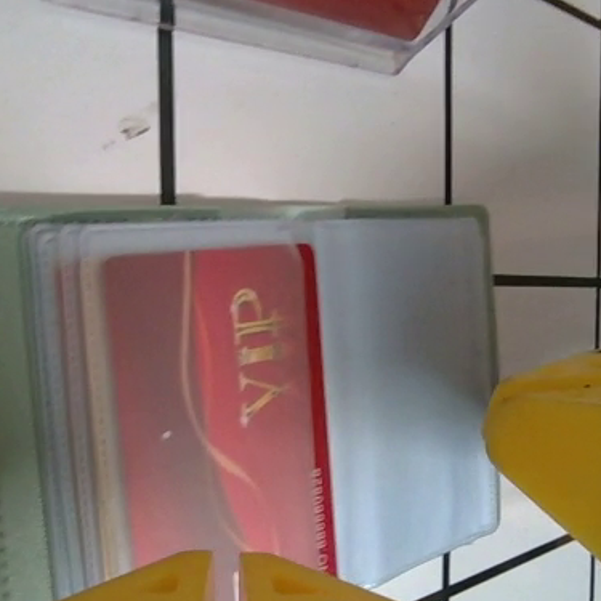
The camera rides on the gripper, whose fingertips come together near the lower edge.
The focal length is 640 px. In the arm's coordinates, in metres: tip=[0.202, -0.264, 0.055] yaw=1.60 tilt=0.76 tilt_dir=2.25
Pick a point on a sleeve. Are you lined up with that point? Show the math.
Sleeve: pixel (205, 411)
Spot straight below the gripper: (108, 519)
Gap right in the picture ≈ 0.022 m
Gap up in the picture ≈ 0.020 m
Picture right, in the arm's axes = (cos(yaw), sin(yaw)) = (cos(1.60), sin(1.60)) = (-0.029, 1.000)
Picture up, in the arm's axes = (-sin(yaw), cos(yaw)) = (-1.000, -0.029)
Move = gap right · picture right + gap up · picture up = 0.022 · (-0.029, 1.000) + 0.020 · (-1.000, -0.029) = (-0.021, 0.021) m
Goal = tip + move = (0.202, -0.264) + (-0.021, 0.021) = (0.181, -0.243) m
Distance to move = √((-0.021)² + 0.021²) = 0.030 m
Lined up (within 0.02 m)? 0.030 ≥ 0.02, so no
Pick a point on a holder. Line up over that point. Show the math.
Holder: pixel (252, 0)
Spot straight below the gripper: (108, 519)
Gap right in the picture ≈ 0.033 m
Gap up in the picture ≈ 0.109 m
Picture right, in the arm's axes = (cos(yaw), sin(yaw)) = (cos(1.60), sin(1.60)) = (-0.029, 1.000)
Picture up, in the arm's axes = (-sin(yaw), cos(yaw)) = (-1.000, -0.029)
Move = gap right · picture right + gap up · picture up = 0.033 · (-0.029, 1.000) + 0.109 · (-1.000, -0.029) = (-0.110, 0.030) m
Goal = tip + move = (0.202, -0.264) + (-0.110, 0.030) = (0.092, -0.234) m
Distance to move = √((-0.110)² + 0.030²) = 0.114 m
Lined up before the move (within 0.02 m)? 0.114 ≥ 0.02, so no
